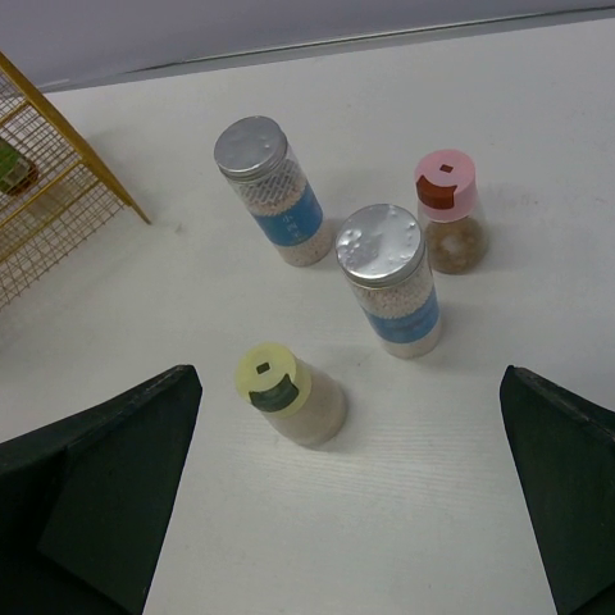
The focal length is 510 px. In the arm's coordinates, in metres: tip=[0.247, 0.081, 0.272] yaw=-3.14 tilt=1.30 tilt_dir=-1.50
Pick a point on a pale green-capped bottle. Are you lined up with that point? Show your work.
Pale green-capped bottle: pixel (287, 395)
Spot straight below the gripper: (440, 478)
Gap right in the image ≈ -0.090 m
Gap up in the image ≈ 0.047 m
Image right, in the arm's axes = (cos(yaw), sin(yaw)) = (cos(-3.14), sin(-3.14)) = (-1.000, -0.002)
Image up, in the arm's axes = (-sin(yaw), cos(yaw)) = (0.002, -1.000)
Move = gap right * image right + gap up * image up = -0.090 * (-1.000, -0.002) + 0.047 * (0.002, -1.000) = (0.090, -0.047) m
Goal = tip + move = (0.247, 0.081) + (0.090, -0.047) = (0.337, 0.034) m
Distance to move = sqrt(0.090^2 + (-0.047)^2) = 0.102 m
Lined up (within 0.02 m)? 0.102 >= 0.02, so no
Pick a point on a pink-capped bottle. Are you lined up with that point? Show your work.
Pink-capped bottle: pixel (450, 212)
Spot straight below the gripper: (440, 478)
Gap right in the image ≈ 0.030 m
Gap up in the image ≈ 0.186 m
Image right, in the arm's axes = (cos(yaw), sin(yaw)) = (cos(-3.14), sin(-3.14)) = (-1.000, -0.002)
Image up, in the arm's axes = (-sin(yaw), cos(yaw)) = (0.002, -1.000)
Move = gap right * image right + gap up * image up = 0.030 * (-1.000, -0.002) + 0.186 * (0.002, -1.000) = (-0.030, -0.186) m
Goal = tip + move = (0.247, 0.081) + (-0.030, -0.186) = (0.217, -0.105) m
Distance to move = sqrt((-0.030)^2 + (-0.186)^2) = 0.188 m
Lined up (within 0.02 m)? 0.188 >= 0.02, so no
